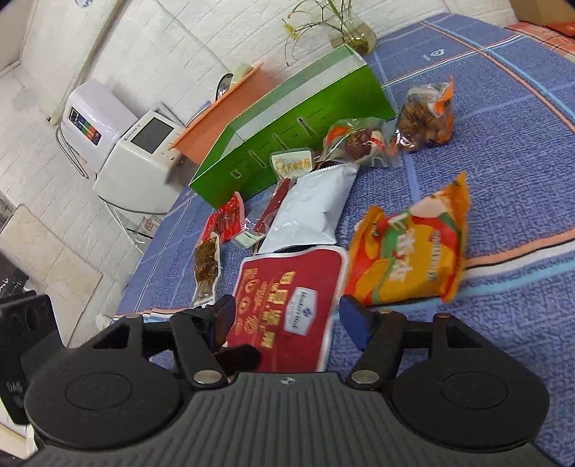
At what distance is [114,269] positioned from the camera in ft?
3.33

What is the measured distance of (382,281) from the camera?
14.0 cm

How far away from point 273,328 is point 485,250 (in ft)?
0.46

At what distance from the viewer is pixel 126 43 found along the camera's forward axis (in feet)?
2.10

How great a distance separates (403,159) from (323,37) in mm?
610

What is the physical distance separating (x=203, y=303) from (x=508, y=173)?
0.956 feet

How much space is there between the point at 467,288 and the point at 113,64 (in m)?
1.18

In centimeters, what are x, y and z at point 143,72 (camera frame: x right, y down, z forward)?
(-52.9, -58.8, 73.7)

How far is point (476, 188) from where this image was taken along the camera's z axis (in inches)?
5.69

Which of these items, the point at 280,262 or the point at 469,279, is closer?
the point at 469,279

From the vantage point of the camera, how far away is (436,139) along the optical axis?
0.18 meters

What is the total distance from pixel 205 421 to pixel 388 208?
0.599ft

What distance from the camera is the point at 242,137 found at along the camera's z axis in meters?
0.51

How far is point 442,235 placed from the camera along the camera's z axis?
116mm

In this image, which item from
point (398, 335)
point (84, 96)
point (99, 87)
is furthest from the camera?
point (99, 87)

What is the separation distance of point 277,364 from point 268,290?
0.06m

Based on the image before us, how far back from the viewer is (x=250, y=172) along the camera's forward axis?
331mm

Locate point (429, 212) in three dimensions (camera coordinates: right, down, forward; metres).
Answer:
(0.073, -0.011, 0.126)

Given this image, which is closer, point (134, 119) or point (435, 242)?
point (435, 242)

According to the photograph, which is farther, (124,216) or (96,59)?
(124,216)

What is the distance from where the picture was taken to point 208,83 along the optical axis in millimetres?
765

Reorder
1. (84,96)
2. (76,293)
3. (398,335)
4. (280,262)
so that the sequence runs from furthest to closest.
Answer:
(76,293) > (84,96) > (280,262) > (398,335)

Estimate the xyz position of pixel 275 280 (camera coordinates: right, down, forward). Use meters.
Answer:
(-0.010, 0.035, 0.199)
